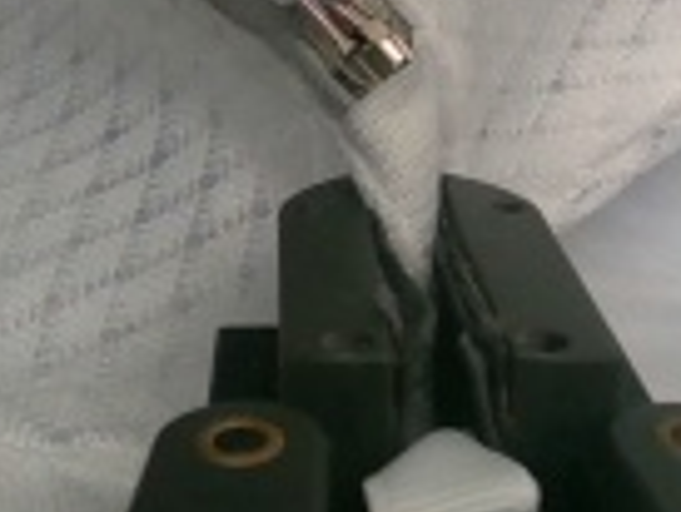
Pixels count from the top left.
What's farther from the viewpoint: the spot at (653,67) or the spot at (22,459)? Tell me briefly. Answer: The spot at (653,67), by depth.
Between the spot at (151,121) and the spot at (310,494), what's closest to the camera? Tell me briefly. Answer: Going with the spot at (310,494).
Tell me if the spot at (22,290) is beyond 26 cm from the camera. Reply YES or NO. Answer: NO.
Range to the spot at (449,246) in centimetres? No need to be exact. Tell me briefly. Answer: The spot at (449,246) sits about 9 cm away.
